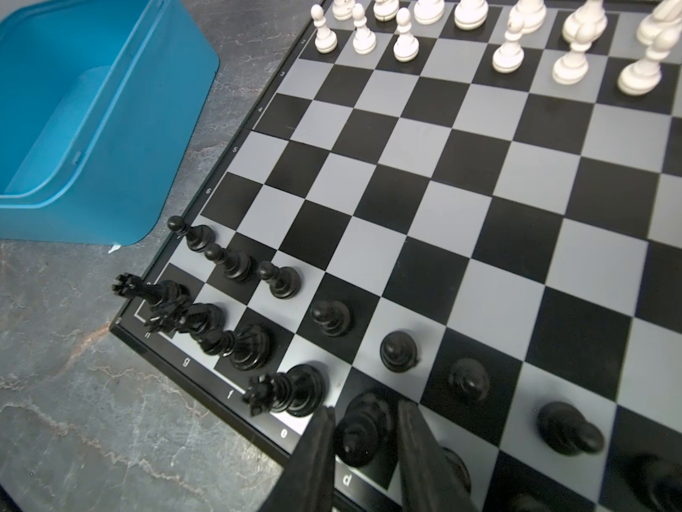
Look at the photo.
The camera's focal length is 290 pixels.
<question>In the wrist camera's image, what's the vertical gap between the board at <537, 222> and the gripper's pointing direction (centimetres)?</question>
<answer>Up 4 centimeters</answer>
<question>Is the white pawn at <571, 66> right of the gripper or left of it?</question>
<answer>Right</answer>
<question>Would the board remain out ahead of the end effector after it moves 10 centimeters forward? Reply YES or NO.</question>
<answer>NO</answer>
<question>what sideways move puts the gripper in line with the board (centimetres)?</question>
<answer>Right 8 centimeters</answer>
